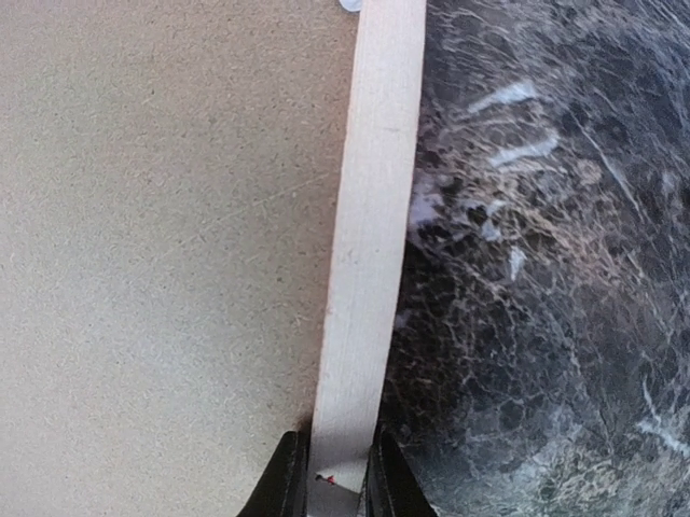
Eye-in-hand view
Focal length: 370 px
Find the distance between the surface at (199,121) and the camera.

about 8.9 cm

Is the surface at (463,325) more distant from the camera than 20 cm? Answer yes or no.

no

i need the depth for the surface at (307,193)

about 8.9 cm

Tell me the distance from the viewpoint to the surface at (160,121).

about 9.0 cm

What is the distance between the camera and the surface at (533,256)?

about 9.4 cm

